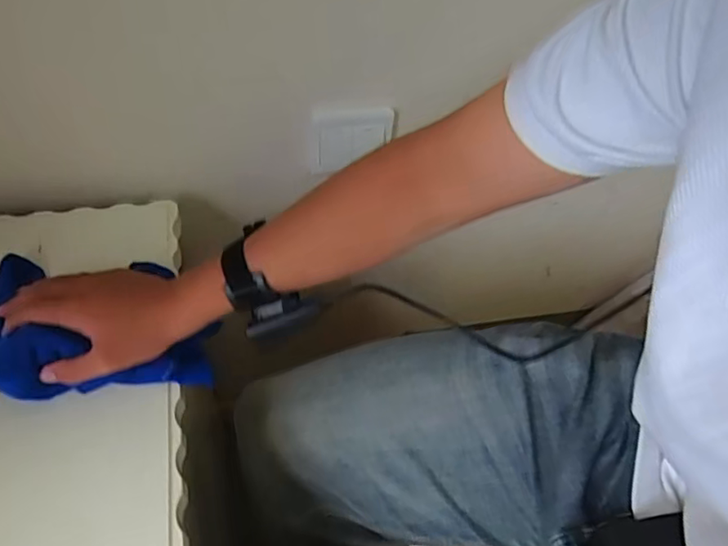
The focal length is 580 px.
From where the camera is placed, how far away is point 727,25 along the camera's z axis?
26.2cm

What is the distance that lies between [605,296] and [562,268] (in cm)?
13.0

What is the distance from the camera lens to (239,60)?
450 millimetres

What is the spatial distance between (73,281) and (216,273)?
0.12 metres

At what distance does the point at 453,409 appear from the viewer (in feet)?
1.67

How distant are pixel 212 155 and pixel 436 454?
35.4cm

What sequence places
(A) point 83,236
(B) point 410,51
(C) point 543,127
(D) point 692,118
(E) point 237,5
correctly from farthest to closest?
(A) point 83,236 → (B) point 410,51 → (E) point 237,5 → (C) point 543,127 → (D) point 692,118

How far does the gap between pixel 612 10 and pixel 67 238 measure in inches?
19.70

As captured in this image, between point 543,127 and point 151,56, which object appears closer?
point 543,127

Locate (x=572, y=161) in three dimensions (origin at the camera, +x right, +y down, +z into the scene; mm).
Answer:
(117, -63, 333)

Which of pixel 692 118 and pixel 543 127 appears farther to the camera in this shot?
pixel 543 127

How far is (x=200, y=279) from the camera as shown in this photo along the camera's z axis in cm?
47.5

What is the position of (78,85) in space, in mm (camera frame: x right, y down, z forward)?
(-226, -148, 444)

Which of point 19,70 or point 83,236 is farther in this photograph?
point 83,236

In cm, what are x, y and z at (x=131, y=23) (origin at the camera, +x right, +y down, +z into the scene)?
(-15.8, -17.0, 38.6)

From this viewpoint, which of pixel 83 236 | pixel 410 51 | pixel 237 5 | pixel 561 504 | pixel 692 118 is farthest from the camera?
pixel 83 236

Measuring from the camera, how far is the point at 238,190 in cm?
63.1

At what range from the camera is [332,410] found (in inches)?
21.03

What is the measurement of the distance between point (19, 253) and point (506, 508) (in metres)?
0.50

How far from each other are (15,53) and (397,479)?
454mm

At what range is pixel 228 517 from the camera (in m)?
0.93

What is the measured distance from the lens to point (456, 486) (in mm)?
501

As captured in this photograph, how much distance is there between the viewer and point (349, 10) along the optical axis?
43.3 cm
